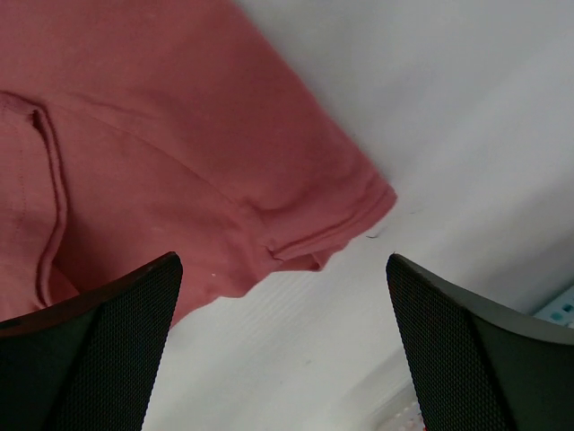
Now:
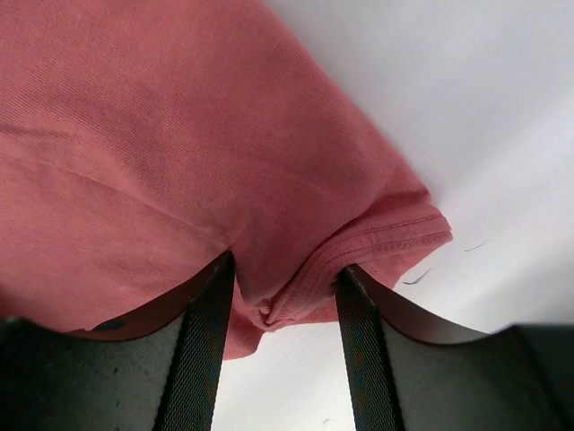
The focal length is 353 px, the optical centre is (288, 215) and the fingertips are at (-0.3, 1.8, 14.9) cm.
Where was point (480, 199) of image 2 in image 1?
[418, 175]
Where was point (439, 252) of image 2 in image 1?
[391, 215]
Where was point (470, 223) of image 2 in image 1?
[413, 194]
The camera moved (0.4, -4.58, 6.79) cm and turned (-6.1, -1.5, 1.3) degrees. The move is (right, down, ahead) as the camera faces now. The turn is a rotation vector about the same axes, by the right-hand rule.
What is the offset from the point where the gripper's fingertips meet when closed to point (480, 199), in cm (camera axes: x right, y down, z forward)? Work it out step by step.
In image 1: (418, 175)
Lens distortion: small
With the camera's turn undone = (418, 175) rotated by (6.1, 1.5, -1.3) degrees = (430, 133)
Parallax in y = 133 − 199 = -66 px
Pixels from centre = 133 − 215 = -82 px
Depth = (focal length × move down − pixels from centre × move ahead) ÷ parallax = (353 × (-4.58) − (-82) × 6.79) ÷ (-66) = (-1616.74 − (-556.78)) ÷ (-66) = -1059.96 ÷ (-66) = 16.1 cm
Right of the camera = (x − centre x) × depth ÷ focal length = (480 − 288) × 16.1 ÷ 353 = 8.8 cm
Down from the camera = (y − centre y) × depth ÷ focal length = (199 − 215) × 16.1 ÷ 353 = -0.7 cm
From the fingertips = (right, down, depth) − fingertips = (8.8, -0.7, 16.1) − (-0.3, 1.8, 14.9) = (9.1, -2.5, 1.2) cm
Is that point where the fingertips would close? no
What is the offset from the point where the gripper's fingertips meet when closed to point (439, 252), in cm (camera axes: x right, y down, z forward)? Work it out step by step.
In image 1: (391, 215)
Lens distortion: small
With the camera's turn undone = (391, 215) rotated by (6.1, 1.5, -1.3) degrees = (401, 175)
Parallax in y = 175 − 252 = -77 px
Pixels from centre = 175 − 215 = -40 px
Depth = (focal length × move down − pixels from centre × move ahead) ÷ parallax = (353 × (-4.58) − (-40) × 6.79) ÷ (-77) = (-1616.74 − (-271.6)) ÷ (-77) = -1345.14 ÷ (-77) = 17.5 cm
Right of the camera = (x − centre x) × depth ÷ focal length = (439 − 288) × 17.5 ÷ 353 = 7.5 cm
Down from the camera = (y − centre y) × depth ÷ focal length = (252 − 215) × 17.5 ÷ 353 = 1.8 cm
From the fingertips = (right, down, depth) − fingertips = (7.5, 1.8, 17.5) − (-0.3, 1.8, 14.9) = (7.8, 0.0, 2.6) cm
Is that point where the fingertips would close? no
